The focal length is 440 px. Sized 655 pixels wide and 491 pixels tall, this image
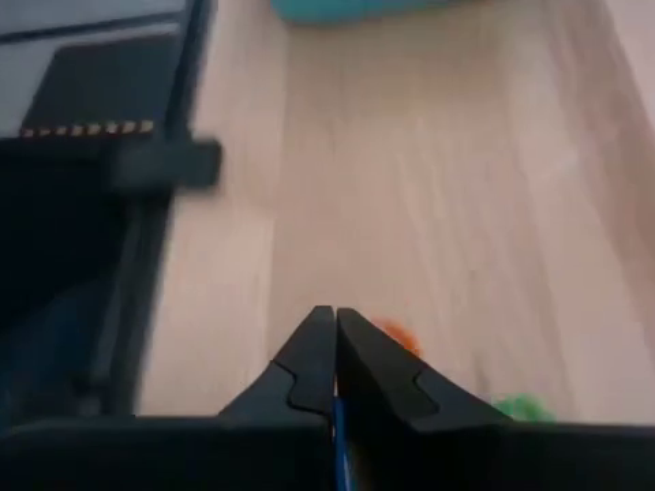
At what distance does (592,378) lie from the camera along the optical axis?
13.3 centimetres

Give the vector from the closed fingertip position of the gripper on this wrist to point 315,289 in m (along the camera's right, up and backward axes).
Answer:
(-0.007, 0.003, -0.045)

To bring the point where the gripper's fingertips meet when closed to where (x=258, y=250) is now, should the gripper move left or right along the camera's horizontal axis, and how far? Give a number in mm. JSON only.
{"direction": "left", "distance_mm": 29}

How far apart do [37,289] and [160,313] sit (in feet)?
0.17

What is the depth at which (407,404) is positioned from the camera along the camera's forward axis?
63 millimetres

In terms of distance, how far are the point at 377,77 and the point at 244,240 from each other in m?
0.09

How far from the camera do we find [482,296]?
147 mm

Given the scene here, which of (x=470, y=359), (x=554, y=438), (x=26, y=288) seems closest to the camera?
(x=554, y=438)

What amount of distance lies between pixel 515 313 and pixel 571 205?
45mm

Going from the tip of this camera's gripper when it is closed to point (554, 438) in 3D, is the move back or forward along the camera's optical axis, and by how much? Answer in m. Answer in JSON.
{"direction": "back", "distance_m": 0.073}

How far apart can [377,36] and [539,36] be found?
0.225 feet

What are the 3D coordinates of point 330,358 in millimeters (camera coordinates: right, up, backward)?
(0, -19, -77)

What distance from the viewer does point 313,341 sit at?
0.08 meters

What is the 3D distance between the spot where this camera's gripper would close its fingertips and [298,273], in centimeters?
5.1

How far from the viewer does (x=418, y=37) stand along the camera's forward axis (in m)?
0.20

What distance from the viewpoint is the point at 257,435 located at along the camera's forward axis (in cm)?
3.4

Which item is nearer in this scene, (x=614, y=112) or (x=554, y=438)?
(x=554, y=438)

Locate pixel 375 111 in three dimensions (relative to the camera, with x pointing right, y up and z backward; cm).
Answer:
(2.0, 5.6, -18.7)

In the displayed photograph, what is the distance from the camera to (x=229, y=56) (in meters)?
0.21

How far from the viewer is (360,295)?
15.2 cm

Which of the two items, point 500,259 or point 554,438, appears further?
point 500,259

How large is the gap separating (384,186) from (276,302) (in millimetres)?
60

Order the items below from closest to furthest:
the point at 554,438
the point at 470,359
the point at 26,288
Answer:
the point at 554,438
the point at 470,359
the point at 26,288

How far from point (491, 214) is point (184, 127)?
13.3cm

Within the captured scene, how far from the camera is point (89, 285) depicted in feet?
0.53

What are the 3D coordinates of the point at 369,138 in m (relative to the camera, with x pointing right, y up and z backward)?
(0.016, 0.043, -0.181)
